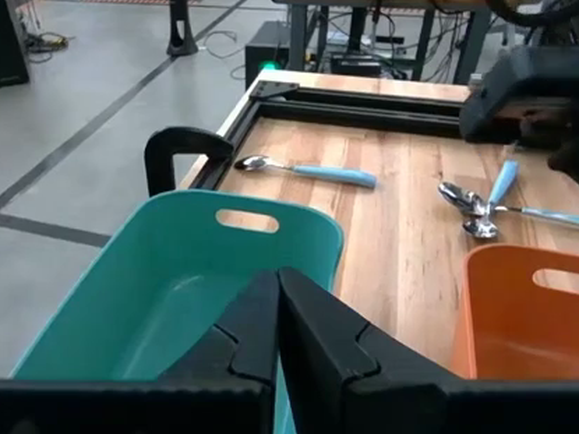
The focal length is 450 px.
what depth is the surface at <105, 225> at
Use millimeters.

approx. 1717 millimeters

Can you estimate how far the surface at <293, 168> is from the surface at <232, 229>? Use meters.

approx. 0.180 meters

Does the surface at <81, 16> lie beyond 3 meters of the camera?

yep

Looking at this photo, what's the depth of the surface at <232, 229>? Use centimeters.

approx. 34.0 centimeters

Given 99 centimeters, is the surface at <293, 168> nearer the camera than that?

yep

